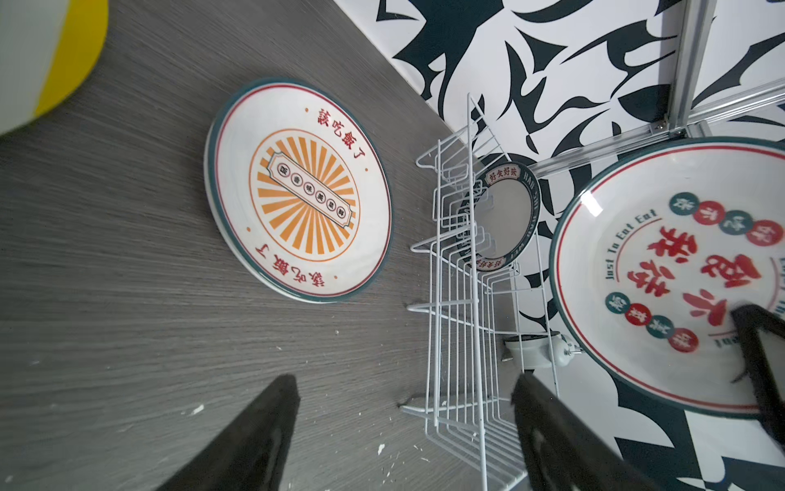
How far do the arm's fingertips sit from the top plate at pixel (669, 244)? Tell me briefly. 27.3 cm from the fingertips.
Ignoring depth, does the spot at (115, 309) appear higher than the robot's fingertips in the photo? Yes.
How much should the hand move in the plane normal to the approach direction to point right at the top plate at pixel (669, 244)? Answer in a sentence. Move the gripper 23.1 cm right and 2.4 cm down.
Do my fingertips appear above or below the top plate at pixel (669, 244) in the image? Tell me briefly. In the image, the fingertips are below the top plate at pixel (669, 244).
